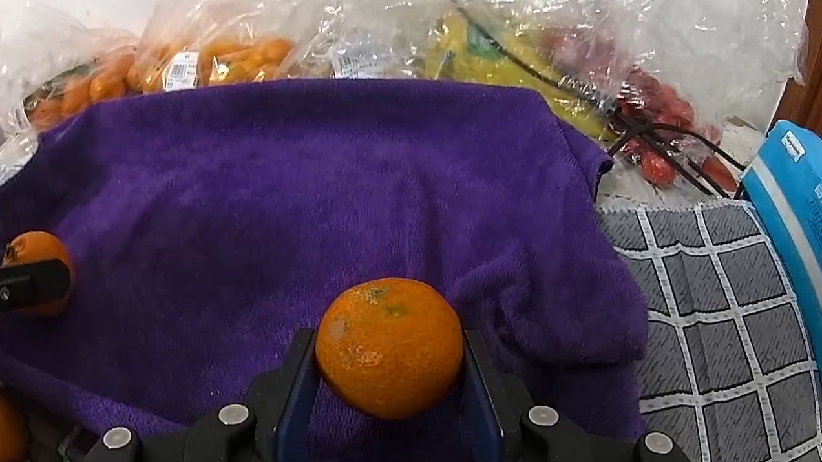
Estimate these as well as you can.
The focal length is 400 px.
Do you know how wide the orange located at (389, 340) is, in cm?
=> 3.9 cm
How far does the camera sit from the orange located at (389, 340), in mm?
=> 96 mm
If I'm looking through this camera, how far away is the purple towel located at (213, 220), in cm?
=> 19.1 cm
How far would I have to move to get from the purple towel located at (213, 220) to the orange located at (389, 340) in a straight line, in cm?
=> 13.5 cm
